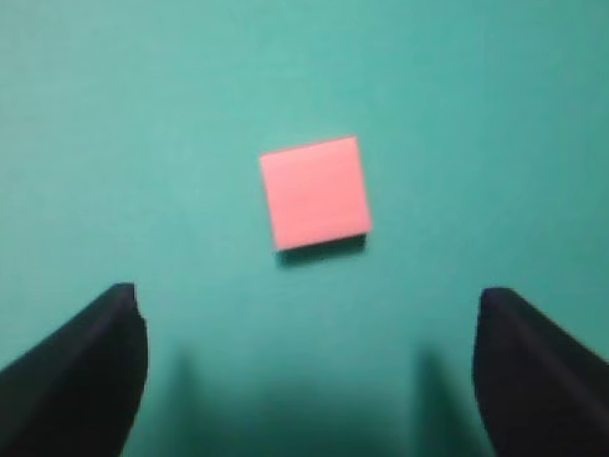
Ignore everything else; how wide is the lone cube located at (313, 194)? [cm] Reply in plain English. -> The lone cube located at (313, 194) is roughly 3.0 centimetres across.
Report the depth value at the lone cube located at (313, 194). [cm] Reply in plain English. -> The distance between the lens and the lone cube located at (313, 194) is 18.5 centimetres.
